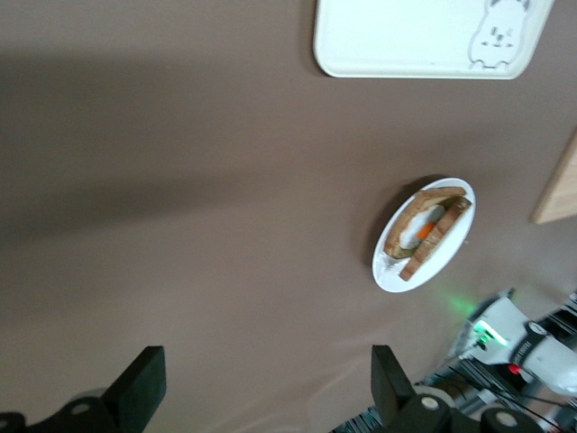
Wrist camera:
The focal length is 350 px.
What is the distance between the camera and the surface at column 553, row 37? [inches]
Approx. 21.4in.
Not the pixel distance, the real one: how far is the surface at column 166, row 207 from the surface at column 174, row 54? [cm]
Approx. 14.8cm.
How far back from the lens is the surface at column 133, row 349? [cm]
Approx. 43.6cm.
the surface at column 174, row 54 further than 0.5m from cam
No.
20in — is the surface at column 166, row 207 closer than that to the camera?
Yes.
